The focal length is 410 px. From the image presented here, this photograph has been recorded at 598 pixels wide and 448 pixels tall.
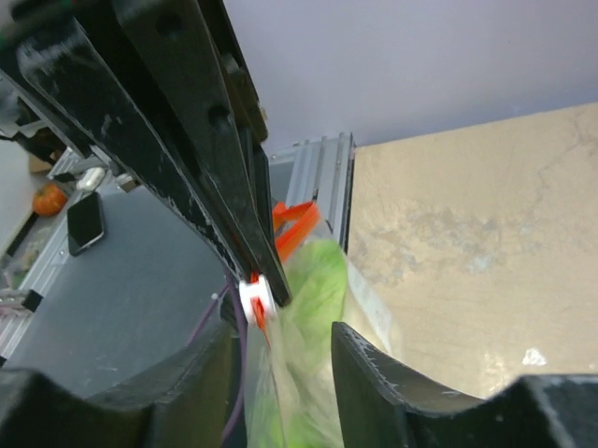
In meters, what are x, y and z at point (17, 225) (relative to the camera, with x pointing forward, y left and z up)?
(2.463, 1.767, -0.009)

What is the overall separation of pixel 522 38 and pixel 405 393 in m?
0.569

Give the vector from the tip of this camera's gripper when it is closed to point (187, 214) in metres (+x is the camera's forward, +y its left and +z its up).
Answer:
(0.002, 0.034, 0.041)

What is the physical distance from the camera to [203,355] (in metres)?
0.099

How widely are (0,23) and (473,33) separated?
53.6cm

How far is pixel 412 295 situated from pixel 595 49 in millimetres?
383

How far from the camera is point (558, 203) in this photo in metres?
0.452

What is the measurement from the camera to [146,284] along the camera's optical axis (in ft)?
1.941

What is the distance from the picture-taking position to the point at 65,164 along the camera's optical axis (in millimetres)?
1093

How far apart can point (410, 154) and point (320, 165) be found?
0.136 metres

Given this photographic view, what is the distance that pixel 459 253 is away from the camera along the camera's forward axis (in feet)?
1.496

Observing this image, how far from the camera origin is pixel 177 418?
6.2cm

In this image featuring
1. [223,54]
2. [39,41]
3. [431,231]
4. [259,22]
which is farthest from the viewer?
[259,22]

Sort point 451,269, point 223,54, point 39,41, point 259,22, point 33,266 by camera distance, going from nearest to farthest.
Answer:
point 39,41
point 223,54
point 451,269
point 259,22
point 33,266

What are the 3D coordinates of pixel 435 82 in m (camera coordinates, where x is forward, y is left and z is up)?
(0.570, -0.190, 0.197)

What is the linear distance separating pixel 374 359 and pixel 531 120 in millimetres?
560

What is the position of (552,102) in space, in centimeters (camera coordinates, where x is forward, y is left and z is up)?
(56.1, -34.5, 16.6)

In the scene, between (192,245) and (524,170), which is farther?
(192,245)

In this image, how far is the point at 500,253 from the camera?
0.439 m

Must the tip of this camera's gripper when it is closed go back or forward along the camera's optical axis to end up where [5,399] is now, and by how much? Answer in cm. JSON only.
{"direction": "back", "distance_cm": 11.5}

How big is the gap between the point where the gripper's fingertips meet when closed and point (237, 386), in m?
0.322

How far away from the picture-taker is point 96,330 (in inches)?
22.34

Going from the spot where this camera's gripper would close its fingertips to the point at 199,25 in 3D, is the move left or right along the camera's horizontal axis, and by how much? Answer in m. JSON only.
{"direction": "left", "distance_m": 0.023}

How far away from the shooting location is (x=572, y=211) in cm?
44.1

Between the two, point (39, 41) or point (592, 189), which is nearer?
point (39, 41)

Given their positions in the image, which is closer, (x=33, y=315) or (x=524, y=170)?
(x=524, y=170)
